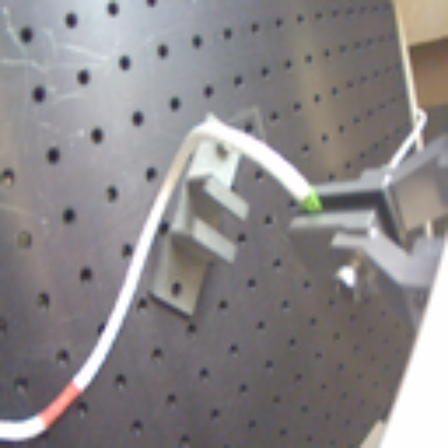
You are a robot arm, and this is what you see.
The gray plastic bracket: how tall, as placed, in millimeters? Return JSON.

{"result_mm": 29}

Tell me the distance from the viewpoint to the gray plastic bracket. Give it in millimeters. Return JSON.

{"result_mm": 190}

